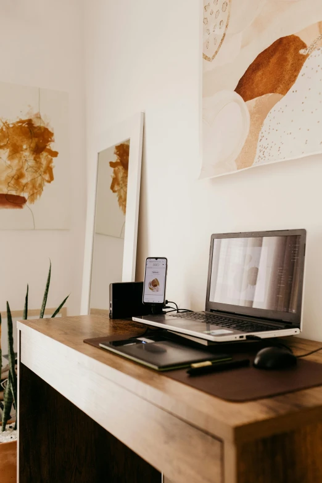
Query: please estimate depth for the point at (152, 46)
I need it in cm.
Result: 234
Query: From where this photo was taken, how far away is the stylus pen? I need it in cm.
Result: 136
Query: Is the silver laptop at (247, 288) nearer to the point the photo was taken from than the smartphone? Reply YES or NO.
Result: YES
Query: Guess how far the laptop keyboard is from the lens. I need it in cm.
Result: 167
